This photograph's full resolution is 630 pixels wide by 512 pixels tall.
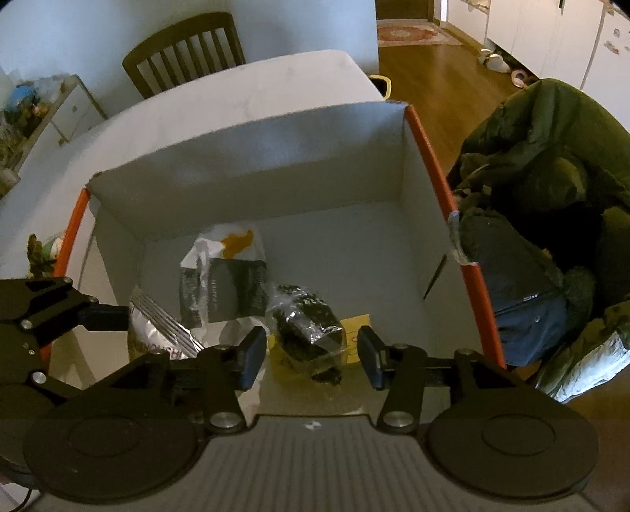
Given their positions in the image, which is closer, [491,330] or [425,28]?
[491,330]

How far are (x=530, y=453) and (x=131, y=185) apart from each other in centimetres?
28.9

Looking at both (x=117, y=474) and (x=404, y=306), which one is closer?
(x=117, y=474)

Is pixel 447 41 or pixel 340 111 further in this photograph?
pixel 447 41

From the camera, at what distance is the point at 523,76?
4.453 feet

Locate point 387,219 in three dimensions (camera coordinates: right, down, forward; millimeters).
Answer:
(58, -45, 252)

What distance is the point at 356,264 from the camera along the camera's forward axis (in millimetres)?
244

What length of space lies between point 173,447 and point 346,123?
200 millimetres

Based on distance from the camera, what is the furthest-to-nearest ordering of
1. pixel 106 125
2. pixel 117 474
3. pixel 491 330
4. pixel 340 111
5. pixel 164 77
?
pixel 164 77 → pixel 106 125 → pixel 340 111 → pixel 491 330 → pixel 117 474

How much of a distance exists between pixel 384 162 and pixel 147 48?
112.1 cm

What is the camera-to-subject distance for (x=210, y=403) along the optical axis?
61mm

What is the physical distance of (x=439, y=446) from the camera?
0.155 feet

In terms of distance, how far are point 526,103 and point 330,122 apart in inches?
18.69

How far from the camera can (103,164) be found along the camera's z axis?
401 mm

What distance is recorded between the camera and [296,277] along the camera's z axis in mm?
240

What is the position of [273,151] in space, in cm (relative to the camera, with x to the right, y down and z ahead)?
(-3.5, -8.8, 20.1)

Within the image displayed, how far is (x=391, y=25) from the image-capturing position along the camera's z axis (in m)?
1.93

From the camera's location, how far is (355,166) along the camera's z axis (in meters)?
0.22

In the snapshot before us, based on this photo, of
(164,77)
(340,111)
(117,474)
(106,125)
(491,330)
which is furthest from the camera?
(164,77)

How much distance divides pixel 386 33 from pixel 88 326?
274.2cm

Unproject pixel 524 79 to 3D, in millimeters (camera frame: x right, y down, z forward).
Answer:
(1444, -1357, 1358)

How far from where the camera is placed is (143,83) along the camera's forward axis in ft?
2.69

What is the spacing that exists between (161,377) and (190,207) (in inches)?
8.50
